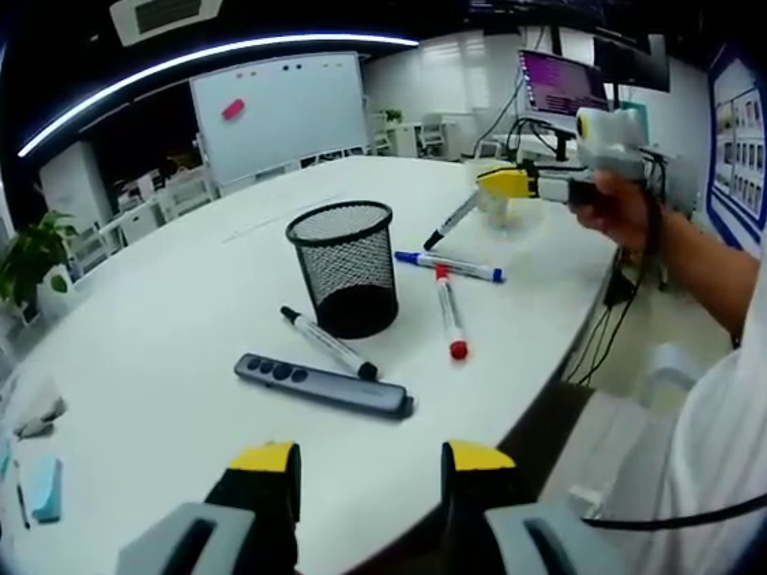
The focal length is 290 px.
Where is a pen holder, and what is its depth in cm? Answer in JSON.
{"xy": [339, 240], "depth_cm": 19.5}
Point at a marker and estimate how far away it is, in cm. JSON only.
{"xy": [458, 345], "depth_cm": 21.2}
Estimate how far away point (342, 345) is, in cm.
23.1
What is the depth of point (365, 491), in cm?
14.6
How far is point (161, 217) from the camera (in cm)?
260.1
